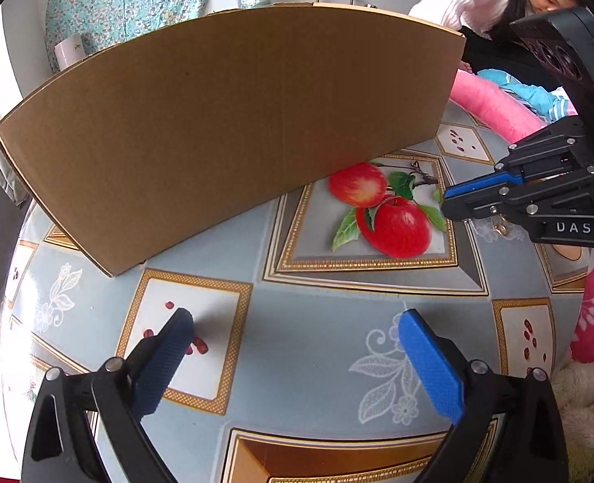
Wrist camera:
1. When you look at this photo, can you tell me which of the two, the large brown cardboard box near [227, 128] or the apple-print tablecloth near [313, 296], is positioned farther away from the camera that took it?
The apple-print tablecloth.
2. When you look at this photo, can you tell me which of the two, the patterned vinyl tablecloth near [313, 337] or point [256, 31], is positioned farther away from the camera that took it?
The patterned vinyl tablecloth near [313, 337].
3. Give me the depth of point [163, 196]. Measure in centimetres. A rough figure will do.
About 11 cm.
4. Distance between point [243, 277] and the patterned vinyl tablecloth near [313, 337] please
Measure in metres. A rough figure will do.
About 0.05 m.
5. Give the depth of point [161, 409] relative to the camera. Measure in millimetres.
About 86 mm.
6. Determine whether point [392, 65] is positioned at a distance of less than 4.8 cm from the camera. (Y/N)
N.
